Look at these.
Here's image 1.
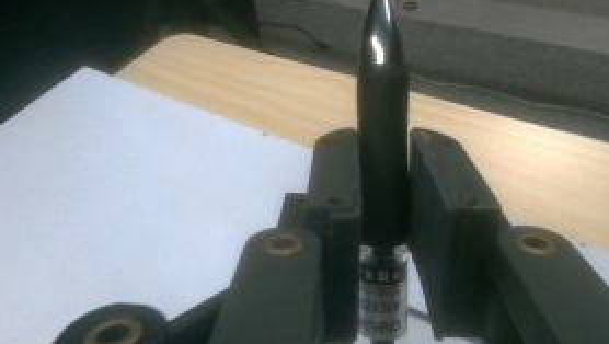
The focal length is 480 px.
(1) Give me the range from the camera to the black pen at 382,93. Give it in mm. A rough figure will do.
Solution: The z-distance from the camera to the black pen at 382,93 is 85 mm.
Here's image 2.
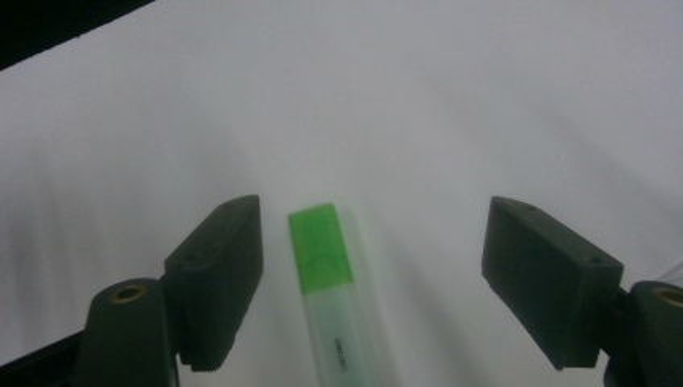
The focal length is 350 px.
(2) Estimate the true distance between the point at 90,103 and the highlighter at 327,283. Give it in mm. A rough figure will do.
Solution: A straight line from the point at 90,103 to the highlighter at 327,283 would be 221 mm long.
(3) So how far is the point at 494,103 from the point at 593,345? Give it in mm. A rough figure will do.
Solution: The real-world distance between the point at 494,103 and the point at 593,345 is approximately 158 mm.
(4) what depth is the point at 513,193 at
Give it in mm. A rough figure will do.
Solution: The camera sees the point at 513,193 at a depth of 176 mm.
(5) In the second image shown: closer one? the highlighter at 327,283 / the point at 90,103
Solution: Measured from the camera, the closer of the highlighter at 327,283 and the point at 90,103 is the highlighter at 327,283.
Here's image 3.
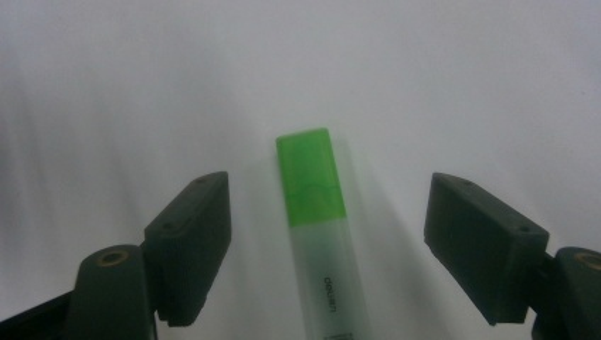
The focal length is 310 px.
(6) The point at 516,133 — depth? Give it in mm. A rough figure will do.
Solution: From the viewpoint of this photo, the point at 516,133 is 140 mm away.
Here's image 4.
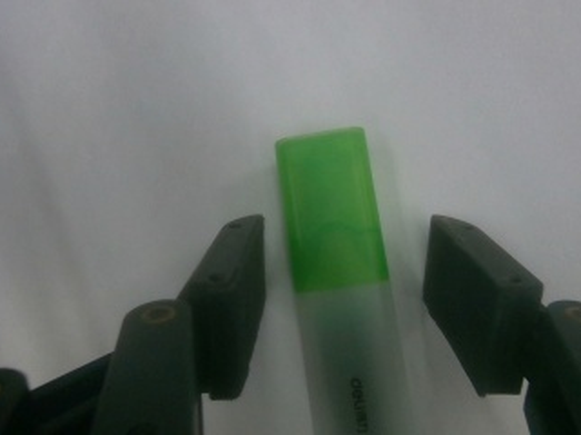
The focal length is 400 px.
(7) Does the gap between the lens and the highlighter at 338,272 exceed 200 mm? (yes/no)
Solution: No
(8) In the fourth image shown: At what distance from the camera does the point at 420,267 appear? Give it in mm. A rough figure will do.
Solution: The point at 420,267 is at a depth of 111 mm.
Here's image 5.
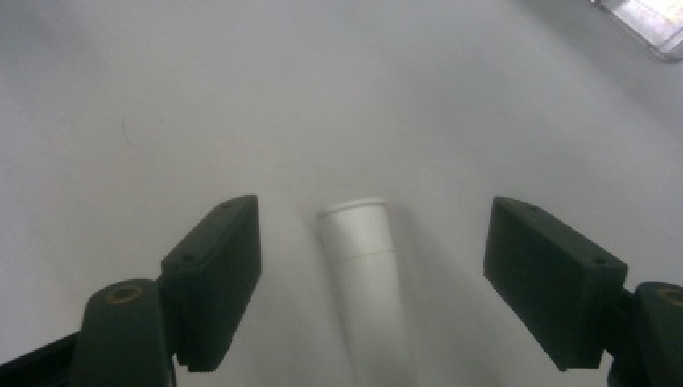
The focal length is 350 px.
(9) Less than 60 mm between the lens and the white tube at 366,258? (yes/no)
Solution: No
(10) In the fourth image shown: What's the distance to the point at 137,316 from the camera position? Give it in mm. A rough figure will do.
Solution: The distance between the lens and the point at 137,316 is 65 mm.
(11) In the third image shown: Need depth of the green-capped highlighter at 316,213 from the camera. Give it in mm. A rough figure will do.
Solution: From where the picture was taken, the green-capped highlighter at 316,213 is about 126 mm away.
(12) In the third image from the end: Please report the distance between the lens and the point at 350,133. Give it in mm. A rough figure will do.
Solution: Along the camera's viewing axis, the point at 350,133 is 150 mm out.
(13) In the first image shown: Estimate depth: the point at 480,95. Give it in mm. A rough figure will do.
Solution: The point at 480,95 lies at roughly 1297 mm from the camera.
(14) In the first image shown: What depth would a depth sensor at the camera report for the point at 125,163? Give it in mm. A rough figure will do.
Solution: The camera sees the point at 125,163 at a depth of 329 mm.
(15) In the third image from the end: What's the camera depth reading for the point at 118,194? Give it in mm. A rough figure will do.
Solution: In camera coordinates, the point at 118,194 has a depth of 157 mm.
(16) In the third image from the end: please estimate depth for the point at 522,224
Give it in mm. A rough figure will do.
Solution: The point at 522,224 appears at a camera distance of 67 mm.
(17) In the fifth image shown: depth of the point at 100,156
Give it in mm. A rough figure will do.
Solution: The z-distance from the camera to the point at 100,156 is 157 mm.
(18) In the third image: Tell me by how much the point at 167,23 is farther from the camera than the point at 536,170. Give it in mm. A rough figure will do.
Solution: Along the depth axis, the point at 167,23 lies beyond the point at 536,170 by 46 mm.
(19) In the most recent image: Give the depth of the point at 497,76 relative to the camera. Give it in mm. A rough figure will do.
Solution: Measured from the camera, the point at 497,76 is 156 mm away.
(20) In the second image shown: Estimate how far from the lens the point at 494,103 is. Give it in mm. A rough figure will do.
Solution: The depth of the point at 494,103 is 199 mm.
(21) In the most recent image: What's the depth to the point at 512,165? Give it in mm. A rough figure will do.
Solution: The camera sees the point at 512,165 at a depth of 146 mm.
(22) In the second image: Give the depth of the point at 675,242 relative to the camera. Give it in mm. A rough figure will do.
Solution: From the lens, the point at 675,242 is about 156 mm away.
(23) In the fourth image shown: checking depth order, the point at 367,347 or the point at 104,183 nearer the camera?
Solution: Checking the point at 367,347 against the point at 104,183, the one with less depth is the point at 367,347.
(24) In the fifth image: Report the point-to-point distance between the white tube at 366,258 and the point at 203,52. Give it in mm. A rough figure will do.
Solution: The white tube at 366,258 and the point at 203,52 are 127 mm apart.
